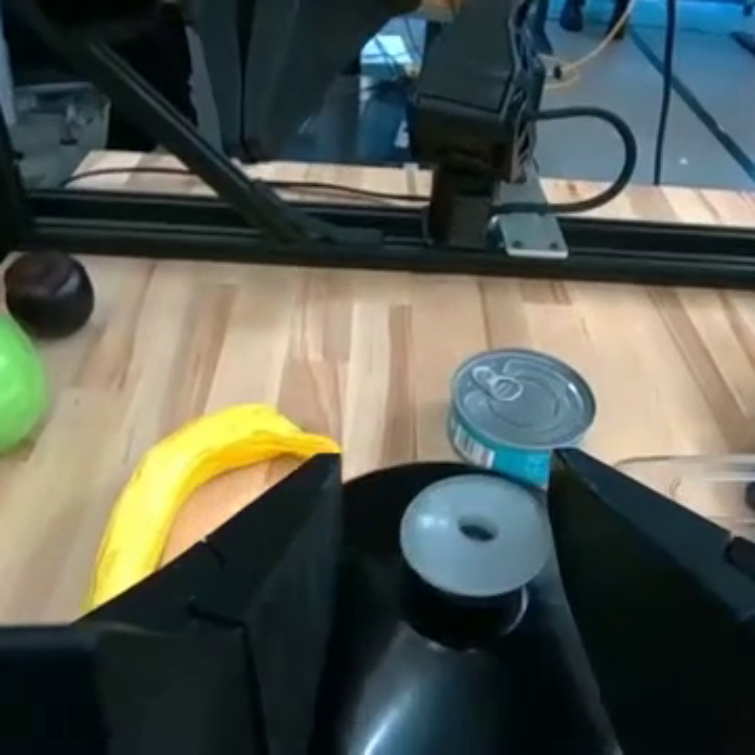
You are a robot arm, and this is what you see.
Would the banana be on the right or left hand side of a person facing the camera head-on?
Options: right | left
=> right
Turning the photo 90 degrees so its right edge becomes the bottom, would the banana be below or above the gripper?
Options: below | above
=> above
